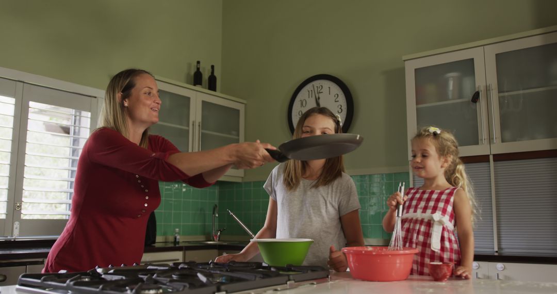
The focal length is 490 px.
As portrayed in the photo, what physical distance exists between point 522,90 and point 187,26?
273cm

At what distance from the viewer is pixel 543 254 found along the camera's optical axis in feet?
8.59

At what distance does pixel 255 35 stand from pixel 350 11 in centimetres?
96

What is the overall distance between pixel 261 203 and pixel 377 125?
118 cm

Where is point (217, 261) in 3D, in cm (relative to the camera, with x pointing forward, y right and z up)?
(154, -19, -36)

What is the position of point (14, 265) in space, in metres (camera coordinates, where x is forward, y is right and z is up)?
(2.30, -1.25, -0.56)

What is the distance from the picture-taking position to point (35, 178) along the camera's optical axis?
2973 millimetres

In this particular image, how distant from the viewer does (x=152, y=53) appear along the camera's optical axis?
389 cm

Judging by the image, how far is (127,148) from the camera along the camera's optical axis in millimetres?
1359

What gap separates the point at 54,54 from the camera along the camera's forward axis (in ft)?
10.5

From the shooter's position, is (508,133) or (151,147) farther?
(508,133)

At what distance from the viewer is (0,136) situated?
9.37 ft

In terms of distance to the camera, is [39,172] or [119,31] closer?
[39,172]

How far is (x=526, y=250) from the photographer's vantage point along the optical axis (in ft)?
8.75

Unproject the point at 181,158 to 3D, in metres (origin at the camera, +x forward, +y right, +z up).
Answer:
(1.32, -0.26, -0.03)

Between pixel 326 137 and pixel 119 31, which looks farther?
pixel 119 31

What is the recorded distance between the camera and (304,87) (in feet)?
13.0

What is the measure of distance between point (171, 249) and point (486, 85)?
2218 millimetres

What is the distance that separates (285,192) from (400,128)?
1.93 m

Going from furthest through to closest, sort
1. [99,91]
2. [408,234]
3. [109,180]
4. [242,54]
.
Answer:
[242,54]
[99,91]
[408,234]
[109,180]

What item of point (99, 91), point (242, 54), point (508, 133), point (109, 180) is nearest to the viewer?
point (109, 180)

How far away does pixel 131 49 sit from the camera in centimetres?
371

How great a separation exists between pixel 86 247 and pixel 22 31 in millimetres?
2193
